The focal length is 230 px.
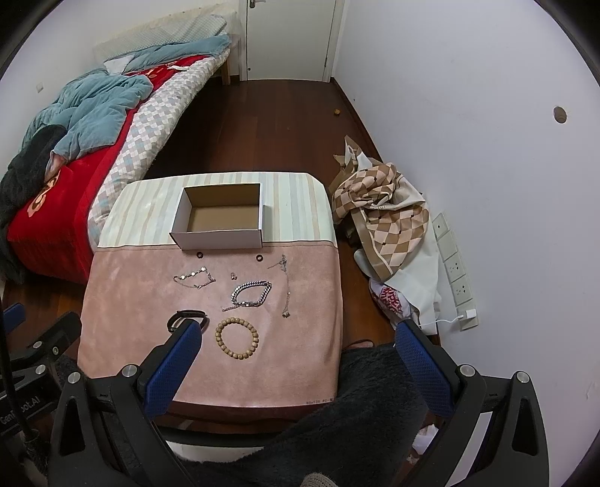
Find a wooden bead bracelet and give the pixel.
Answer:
(237, 338)

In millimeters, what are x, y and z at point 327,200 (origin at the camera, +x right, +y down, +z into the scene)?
(69, -130, 540)

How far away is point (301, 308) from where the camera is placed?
0.42m

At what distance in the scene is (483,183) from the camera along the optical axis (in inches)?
20.83

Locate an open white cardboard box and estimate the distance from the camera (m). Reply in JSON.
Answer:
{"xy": [219, 219], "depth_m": 0.492}

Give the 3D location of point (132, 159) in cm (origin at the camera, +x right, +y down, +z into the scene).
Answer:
(-54.7, -31.4, 56.7)

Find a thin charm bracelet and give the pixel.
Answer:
(194, 278)

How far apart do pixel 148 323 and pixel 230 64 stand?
7.892 feet

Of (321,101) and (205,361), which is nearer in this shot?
(205,361)

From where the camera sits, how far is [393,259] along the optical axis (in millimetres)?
764

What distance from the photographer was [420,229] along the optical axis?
75.4 cm

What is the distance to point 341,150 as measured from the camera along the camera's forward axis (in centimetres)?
134.7

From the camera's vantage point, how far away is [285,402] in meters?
0.34

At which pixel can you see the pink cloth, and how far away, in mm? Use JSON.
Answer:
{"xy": [131, 296], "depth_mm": 389}

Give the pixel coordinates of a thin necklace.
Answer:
[285, 311]

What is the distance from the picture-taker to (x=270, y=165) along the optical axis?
4.006 ft

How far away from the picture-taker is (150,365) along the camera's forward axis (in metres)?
0.07

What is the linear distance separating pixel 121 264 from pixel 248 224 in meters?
0.32

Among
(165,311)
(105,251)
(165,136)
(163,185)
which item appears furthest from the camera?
(165,136)

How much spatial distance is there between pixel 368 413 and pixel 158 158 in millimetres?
1590

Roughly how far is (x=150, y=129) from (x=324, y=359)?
3.031 ft

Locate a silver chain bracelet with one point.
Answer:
(251, 293)

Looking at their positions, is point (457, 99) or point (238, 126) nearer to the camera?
point (457, 99)
